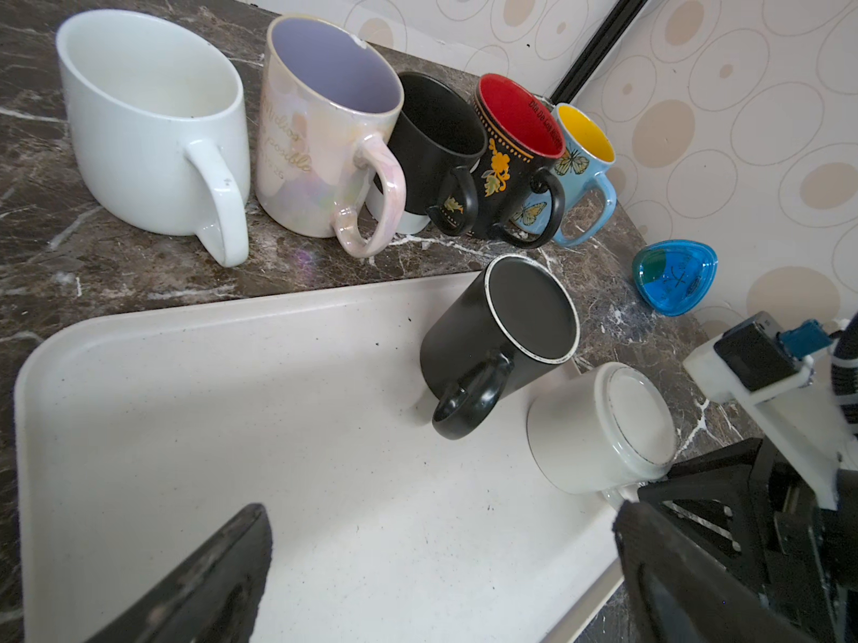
The horizontal direction the tray seen at (190, 411) must move in the image to reach the black mug seen at (504, 336) is right.
From the camera's view, the plain white ceramic mug seen at (150, 83) is located, with respect to the hand, on the left.
Vertical direction of the black mug seen at (504, 336) from the plain white ceramic mug seen at (150, 83) in the frame: down
In image terms, the vertical direction the plain white ceramic mug seen at (150, 83) must move to reach the tray seen at (190, 411) is down.
